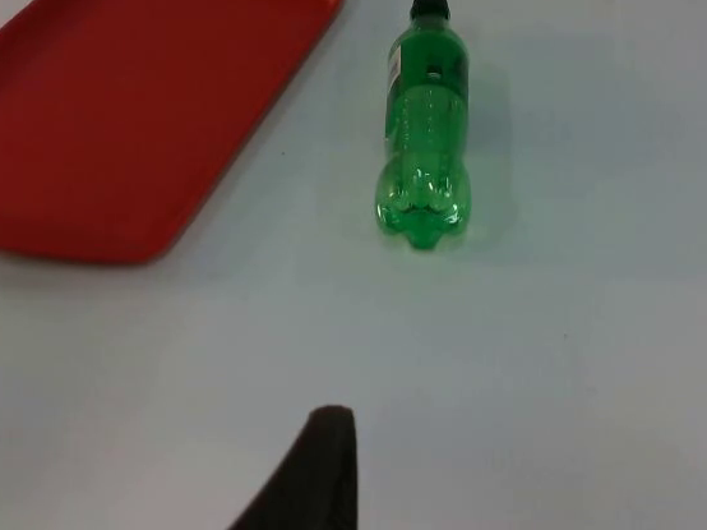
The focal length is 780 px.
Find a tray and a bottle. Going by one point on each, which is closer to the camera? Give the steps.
Tray: pixel (133, 77), depth ≈ 63.2 cm
Bottle: pixel (423, 188), depth ≈ 47.4 cm
Compare the depths: 47.4 < 63.2
Closer to the camera: bottle
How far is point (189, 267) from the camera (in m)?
0.50
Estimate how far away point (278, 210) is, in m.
0.53
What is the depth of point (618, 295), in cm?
47.4
